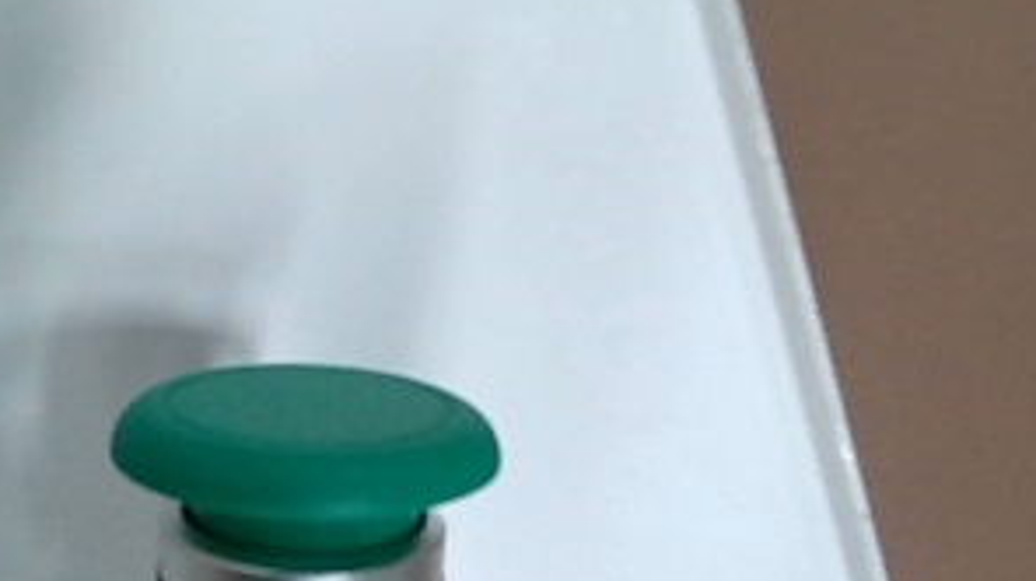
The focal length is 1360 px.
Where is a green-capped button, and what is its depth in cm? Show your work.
Position in the image: (306, 467)
Endpoints: (120, 465), (495, 465)
Size in pixels = 495 − 120 = 375 px
Physical size ≈ 3.7 cm
Depth = focal length × physical size / size in pixels = 1360 × 3.7 / 375 = 13.4 cm
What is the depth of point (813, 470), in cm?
24.9
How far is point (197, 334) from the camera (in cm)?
21.1
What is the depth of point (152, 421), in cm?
13.6
